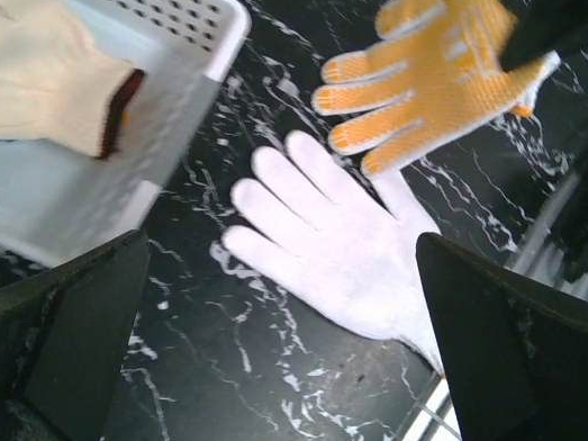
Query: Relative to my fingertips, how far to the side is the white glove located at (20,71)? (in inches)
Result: left: 7.0 inches
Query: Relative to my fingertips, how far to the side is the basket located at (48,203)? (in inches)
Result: left: 6.7 inches
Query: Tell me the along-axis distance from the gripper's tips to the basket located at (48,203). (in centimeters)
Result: 11.2 centimeters
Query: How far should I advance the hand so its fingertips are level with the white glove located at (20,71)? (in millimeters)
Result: 167 millimeters
